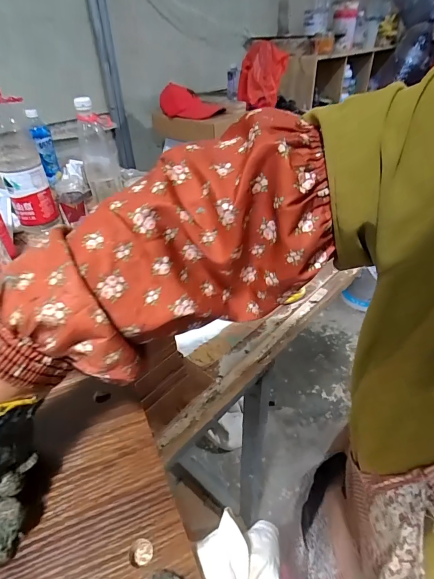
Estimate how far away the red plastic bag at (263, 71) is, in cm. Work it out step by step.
Endpoints: (269, 40), (249, 110)
Actual size ≈ 28.0 cm
Apparent size = √((269 - 249)² + (110 - 40)²) = 73 px
Focal length ≈ 340 px
Distance from the camera = focal length · actual size / apparent size = 340 · 28.0 / 73 = 130.4 cm
